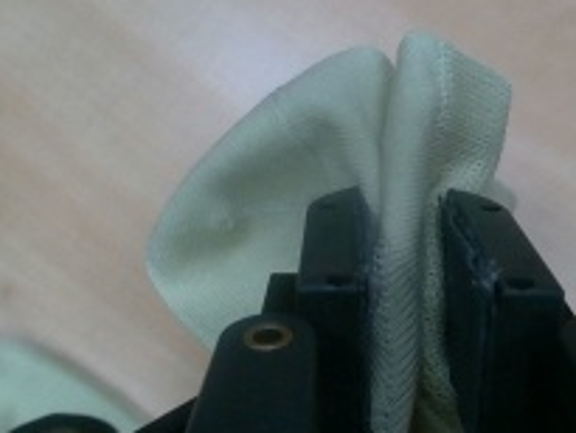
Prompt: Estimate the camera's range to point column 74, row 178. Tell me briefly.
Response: Seen from the camera, point column 74, row 178 lies at a depth of 18.5 centimeters.

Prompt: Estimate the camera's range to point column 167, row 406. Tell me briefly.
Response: Seen from the camera, point column 167, row 406 lies at a depth of 15.8 centimeters.

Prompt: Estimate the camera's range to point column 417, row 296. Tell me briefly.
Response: Seen from the camera, point column 417, row 296 lies at a depth of 9.3 centimeters.

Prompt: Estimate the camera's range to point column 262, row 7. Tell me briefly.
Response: Seen from the camera, point column 262, row 7 lies at a depth of 20.6 centimeters.

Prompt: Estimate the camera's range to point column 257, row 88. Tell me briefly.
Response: Seen from the camera, point column 257, row 88 lies at a depth of 19.4 centimeters.

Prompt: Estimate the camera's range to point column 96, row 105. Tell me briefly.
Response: Seen from the camera, point column 96, row 105 lies at a depth of 19.4 centimeters.

